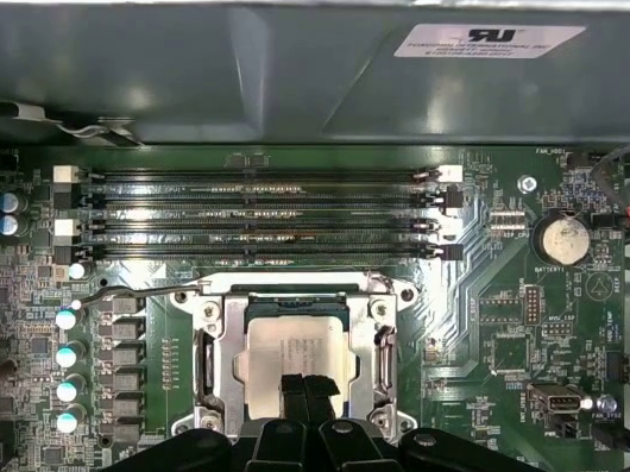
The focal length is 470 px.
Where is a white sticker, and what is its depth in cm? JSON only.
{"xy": [429, 41], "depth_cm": 8.7}
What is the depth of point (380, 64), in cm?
10.1
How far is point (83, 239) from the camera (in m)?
0.184
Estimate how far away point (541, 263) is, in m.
0.200
